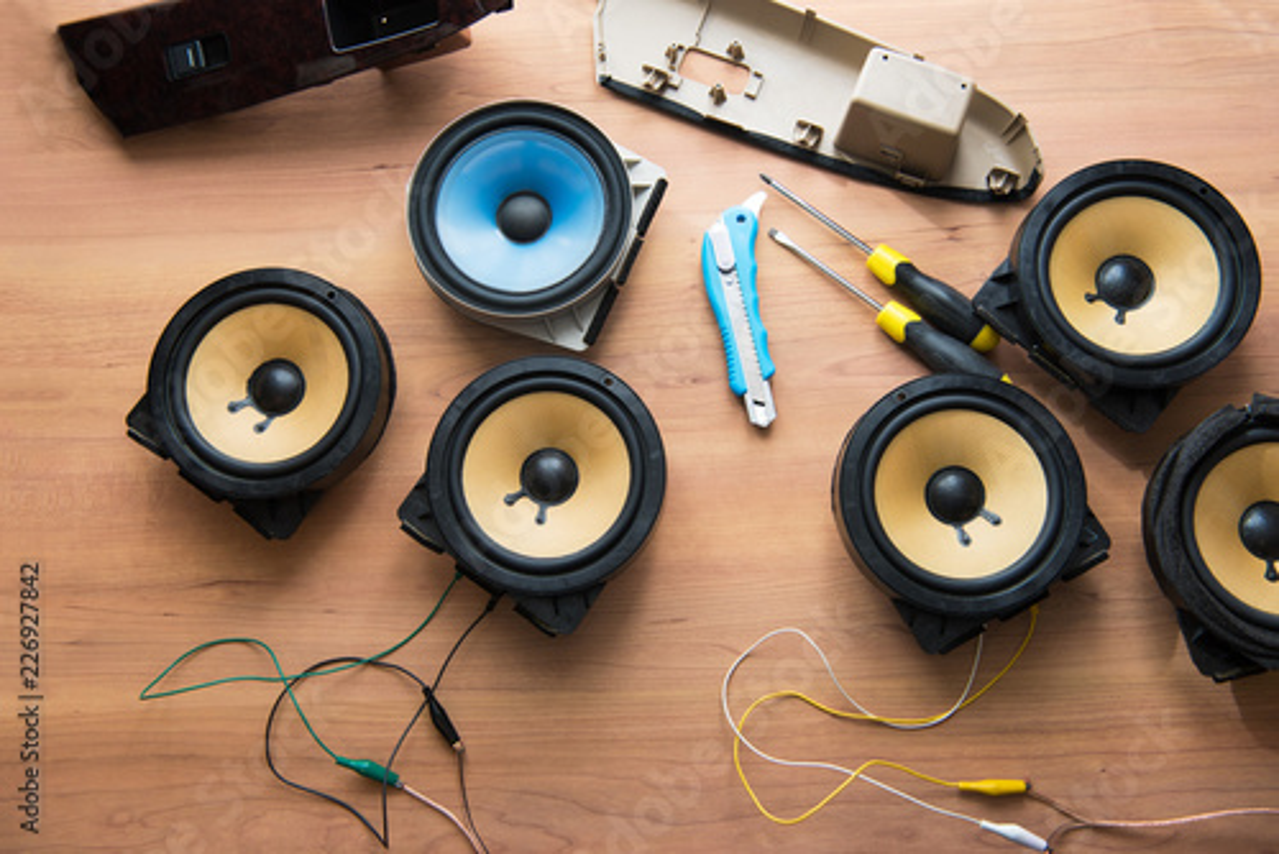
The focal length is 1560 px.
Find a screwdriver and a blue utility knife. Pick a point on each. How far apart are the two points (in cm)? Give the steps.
Screwdriver: at (911, 285), depth ~ 98.7 cm
Blue utility knife: at (740, 305), depth ~ 99.8 cm
Difference in the image plane ~ 10.9 cm
Depth difference = 99.8 - 98.7 = 1.1 cm
Distance = sqrt(difference in the image plane**2 + depth difference**2) = sqrt(10.9**2 + 1.1**2) = 11.0 cm
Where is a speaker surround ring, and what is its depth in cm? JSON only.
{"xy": [528, 566], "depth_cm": 91.3}
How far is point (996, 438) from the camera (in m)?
0.93
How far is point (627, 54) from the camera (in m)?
1.02
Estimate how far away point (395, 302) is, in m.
1.01
